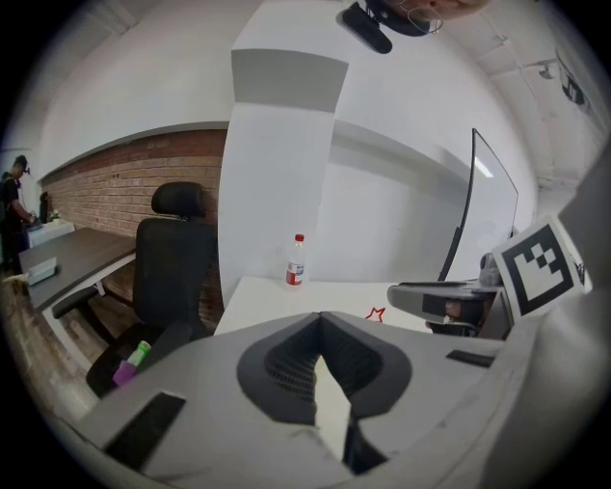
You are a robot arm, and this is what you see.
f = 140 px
Between point [348, 194] and point [301, 191], how far is it? (Unit: m) Format: JSON
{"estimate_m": 0.312}
Point [283, 108] — depth? (Unit: m) Format: JSON
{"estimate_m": 0.417}
What's the camera's distance to point [348, 194]? (Unit: m) Format: JSON
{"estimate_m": 0.712}
I need to know if point [301, 191] is closer than 0.38 m to the camera. Format: JSON
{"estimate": false}
